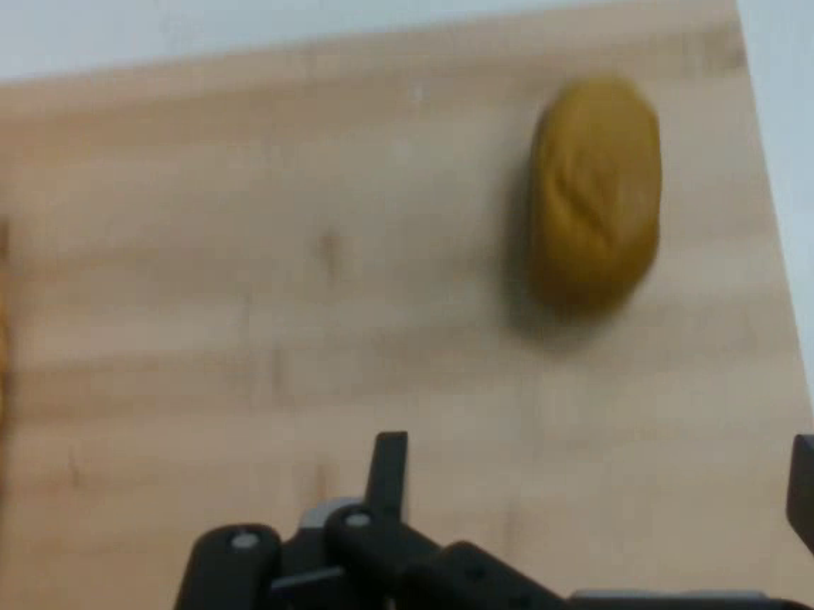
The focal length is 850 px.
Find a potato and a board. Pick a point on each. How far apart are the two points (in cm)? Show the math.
Potato: pixel (596, 190), depth ≈ 32.7 cm
Board: pixel (213, 276), depth ≈ 38.2 cm
Gap in the image plane ≈ 16.5 cm
Depth gap = 38.2 − 32.7 = 5.5 cm
Straight-line distance = √(gap in the image plane² + depth gap²) = √(16.5² + 5.5²) = 17.4 cm
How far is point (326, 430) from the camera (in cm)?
36.0
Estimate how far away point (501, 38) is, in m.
0.393
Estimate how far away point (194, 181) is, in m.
0.393
